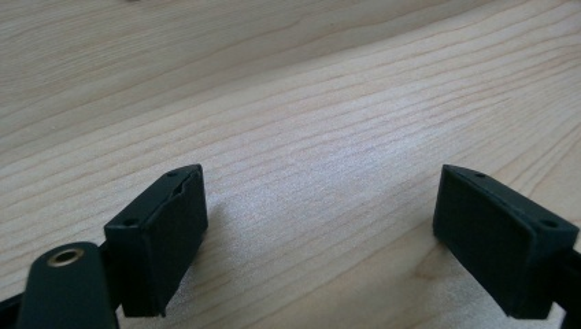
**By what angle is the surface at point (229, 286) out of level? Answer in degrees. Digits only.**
0

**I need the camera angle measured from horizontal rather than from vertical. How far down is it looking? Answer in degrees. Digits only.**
62

